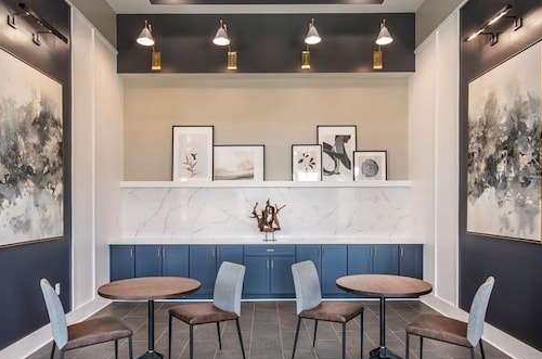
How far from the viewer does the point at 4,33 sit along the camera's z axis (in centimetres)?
327

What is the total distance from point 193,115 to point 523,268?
474 cm

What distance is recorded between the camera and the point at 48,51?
389cm

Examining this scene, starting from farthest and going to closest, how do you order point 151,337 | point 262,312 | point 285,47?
1. point 285,47
2. point 262,312
3. point 151,337

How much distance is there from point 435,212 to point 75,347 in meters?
4.26

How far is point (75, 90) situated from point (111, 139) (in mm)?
1149

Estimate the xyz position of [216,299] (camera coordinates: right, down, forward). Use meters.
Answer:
(-0.51, 1.12, 3.51)

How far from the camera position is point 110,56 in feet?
17.9

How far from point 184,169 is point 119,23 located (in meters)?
2.32

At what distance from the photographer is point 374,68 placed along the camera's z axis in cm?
559

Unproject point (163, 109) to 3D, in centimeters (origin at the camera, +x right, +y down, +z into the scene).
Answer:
(-171, -111, 608)

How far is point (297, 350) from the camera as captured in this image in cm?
356

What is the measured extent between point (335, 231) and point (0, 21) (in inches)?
188

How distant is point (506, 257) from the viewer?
3517 mm

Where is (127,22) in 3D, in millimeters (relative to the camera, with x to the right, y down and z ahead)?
(-2103, -2294, 5667)

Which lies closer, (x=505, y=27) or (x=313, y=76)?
(x=505, y=27)

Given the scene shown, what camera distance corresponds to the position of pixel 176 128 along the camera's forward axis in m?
6.03

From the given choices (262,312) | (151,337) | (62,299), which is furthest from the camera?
(262,312)

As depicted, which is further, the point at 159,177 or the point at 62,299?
the point at 159,177

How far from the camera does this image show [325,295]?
537 cm

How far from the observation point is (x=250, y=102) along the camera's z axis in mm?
6105

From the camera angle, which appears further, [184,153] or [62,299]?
[184,153]

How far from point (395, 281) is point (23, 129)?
3.59 meters
